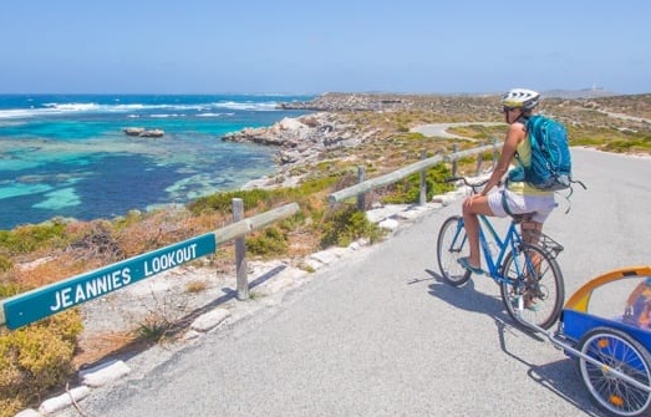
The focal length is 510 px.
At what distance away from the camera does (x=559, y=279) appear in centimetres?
468

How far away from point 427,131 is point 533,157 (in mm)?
40816

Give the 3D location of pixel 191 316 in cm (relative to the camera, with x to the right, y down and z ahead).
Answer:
(-149, 120, 553)

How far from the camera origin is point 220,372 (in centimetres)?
429

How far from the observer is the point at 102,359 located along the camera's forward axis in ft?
15.0

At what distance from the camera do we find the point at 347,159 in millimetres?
32964

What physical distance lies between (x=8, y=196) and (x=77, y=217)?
7.69m

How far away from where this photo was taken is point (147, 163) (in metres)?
39.1

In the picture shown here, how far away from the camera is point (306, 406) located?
3735 millimetres

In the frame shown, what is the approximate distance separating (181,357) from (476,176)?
1274cm

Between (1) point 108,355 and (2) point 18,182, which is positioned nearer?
(1) point 108,355

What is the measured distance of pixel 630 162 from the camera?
22396 millimetres

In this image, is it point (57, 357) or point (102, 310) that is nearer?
point (57, 357)

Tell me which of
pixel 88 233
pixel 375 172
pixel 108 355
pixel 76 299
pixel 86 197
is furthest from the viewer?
pixel 86 197

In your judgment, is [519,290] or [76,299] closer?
[76,299]

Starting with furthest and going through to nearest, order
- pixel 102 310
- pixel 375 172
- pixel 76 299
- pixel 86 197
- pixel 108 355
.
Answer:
1. pixel 86 197
2. pixel 375 172
3. pixel 102 310
4. pixel 108 355
5. pixel 76 299

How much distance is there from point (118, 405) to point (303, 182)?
20465 millimetres

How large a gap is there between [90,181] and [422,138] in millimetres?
22224

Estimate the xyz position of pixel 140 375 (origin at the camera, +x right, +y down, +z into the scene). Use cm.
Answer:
(-160, 144, 427)

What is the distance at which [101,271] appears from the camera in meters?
4.06

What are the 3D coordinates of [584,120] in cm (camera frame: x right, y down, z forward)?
(3038, -1022, 6301)

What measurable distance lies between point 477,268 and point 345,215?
12.2ft

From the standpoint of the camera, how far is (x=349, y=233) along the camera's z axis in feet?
28.3
